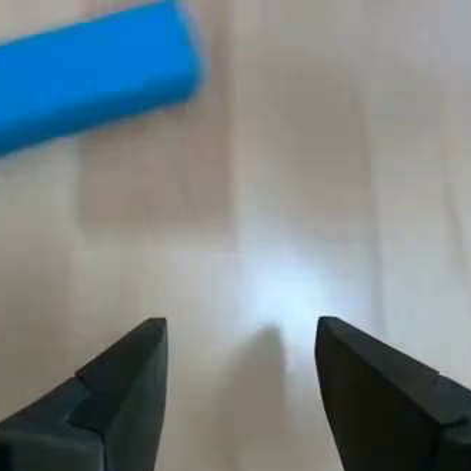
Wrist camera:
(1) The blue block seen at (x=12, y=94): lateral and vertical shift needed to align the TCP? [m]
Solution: left: 0.062 m; up: 0.053 m
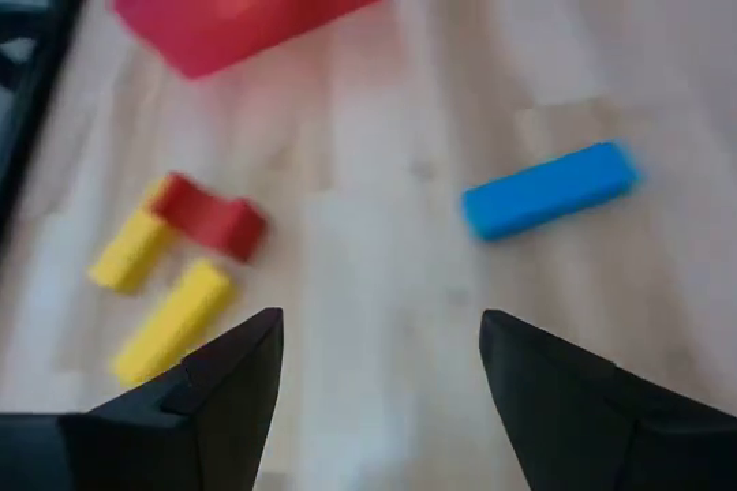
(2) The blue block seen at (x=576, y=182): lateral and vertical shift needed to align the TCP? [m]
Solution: right: 0.099 m; up: 0.015 m
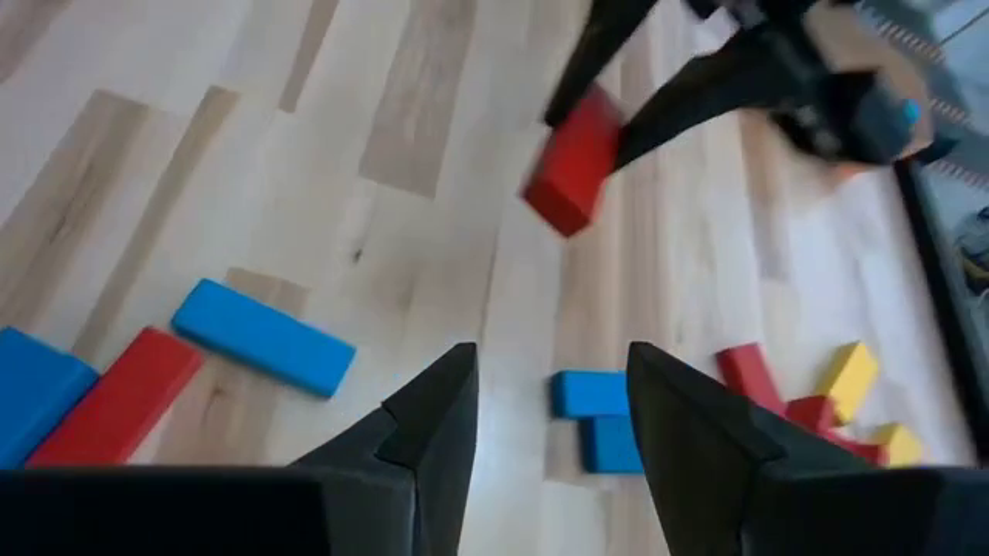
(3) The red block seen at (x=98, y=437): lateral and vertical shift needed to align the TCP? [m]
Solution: left: 0.161 m; down: 0.064 m
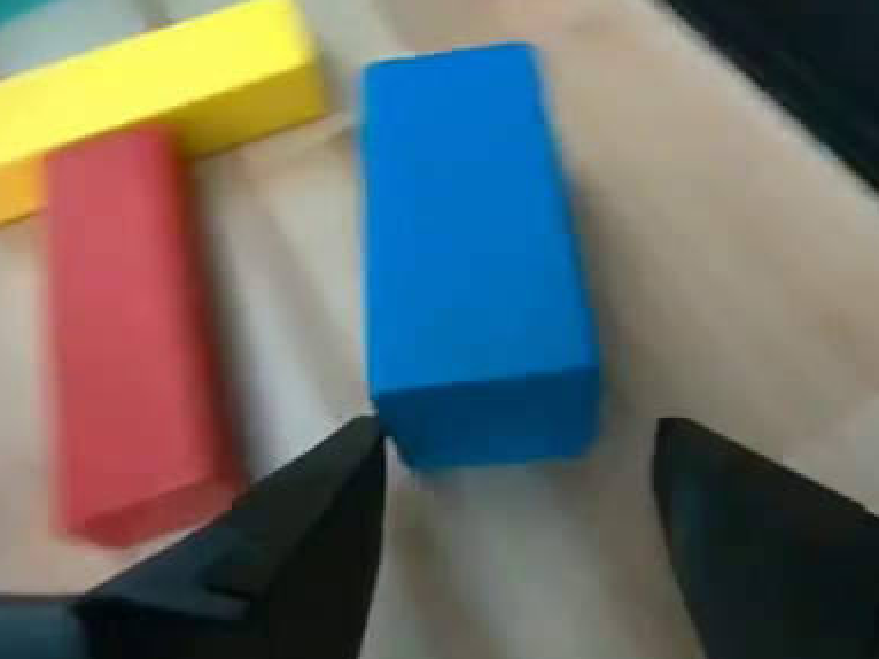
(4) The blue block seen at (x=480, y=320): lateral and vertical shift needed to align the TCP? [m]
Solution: left: 0.007 m; up: 0.023 m
